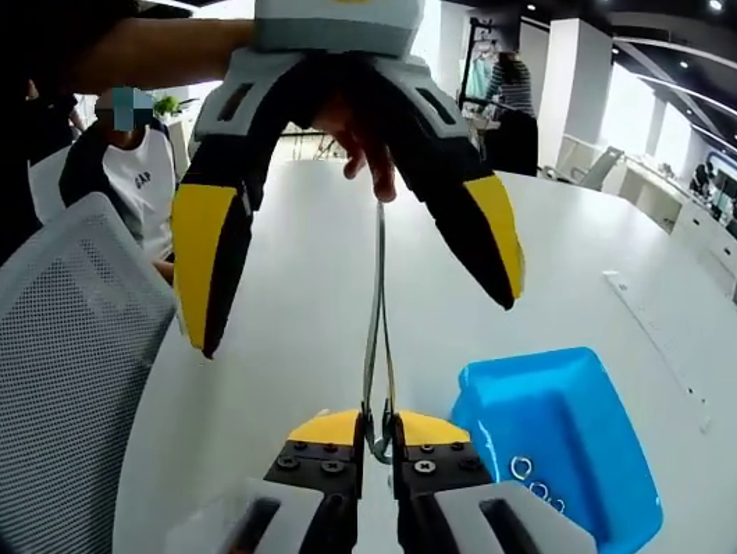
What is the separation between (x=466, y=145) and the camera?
10.9 cm

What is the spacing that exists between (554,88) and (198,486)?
4659 mm

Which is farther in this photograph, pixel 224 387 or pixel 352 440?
pixel 224 387

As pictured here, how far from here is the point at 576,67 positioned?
91.76 inches

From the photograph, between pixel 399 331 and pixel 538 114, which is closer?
pixel 399 331

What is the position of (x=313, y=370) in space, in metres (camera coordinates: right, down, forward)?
(-0.045, 0.075, 0.225)

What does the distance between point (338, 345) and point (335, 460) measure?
177 millimetres

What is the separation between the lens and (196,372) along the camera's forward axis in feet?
0.692

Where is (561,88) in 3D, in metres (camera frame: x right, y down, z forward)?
(2.528, -2.545, 2.683)

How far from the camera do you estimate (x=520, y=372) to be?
0.178 meters

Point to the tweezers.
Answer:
[377,318]

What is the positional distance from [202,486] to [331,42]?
0.874ft

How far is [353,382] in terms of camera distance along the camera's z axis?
0.719 ft

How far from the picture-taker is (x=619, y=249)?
0.421 meters

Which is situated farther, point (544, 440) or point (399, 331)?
point (399, 331)

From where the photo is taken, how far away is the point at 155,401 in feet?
0.593

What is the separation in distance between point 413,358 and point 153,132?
0.838 m

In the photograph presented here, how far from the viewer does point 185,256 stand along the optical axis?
0.228ft
